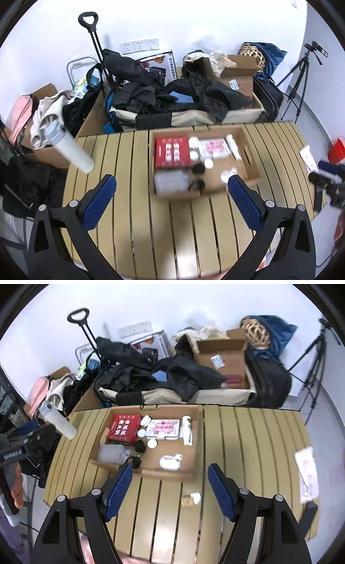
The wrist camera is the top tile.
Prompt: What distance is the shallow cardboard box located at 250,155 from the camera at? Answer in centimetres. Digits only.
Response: 36.9

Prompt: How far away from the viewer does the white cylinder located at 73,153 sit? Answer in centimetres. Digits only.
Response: 32.0

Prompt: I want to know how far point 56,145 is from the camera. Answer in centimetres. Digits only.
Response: 26.3

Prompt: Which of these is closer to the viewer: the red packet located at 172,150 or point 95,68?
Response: red packet located at 172,150

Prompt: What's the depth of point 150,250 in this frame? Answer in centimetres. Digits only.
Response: 26.2

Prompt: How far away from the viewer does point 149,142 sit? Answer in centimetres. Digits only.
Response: 48.0

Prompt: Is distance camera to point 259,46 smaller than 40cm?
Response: no

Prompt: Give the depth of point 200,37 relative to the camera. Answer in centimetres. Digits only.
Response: 65.8

